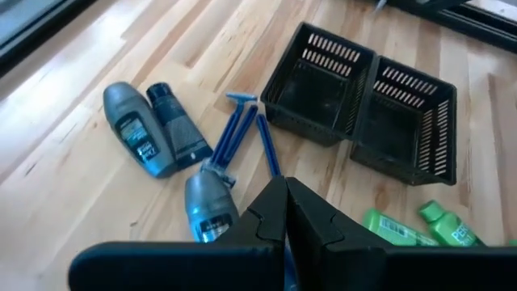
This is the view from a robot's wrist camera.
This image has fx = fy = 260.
When listing objects in order starting from the image's left edge, does the bright green bottle at (453, 234) come after or before the gripper? Answer: after
To get the bright green bottle at (453, 234) out of the picture by the shortest sideways route, do I slide it right or left? Answer: right
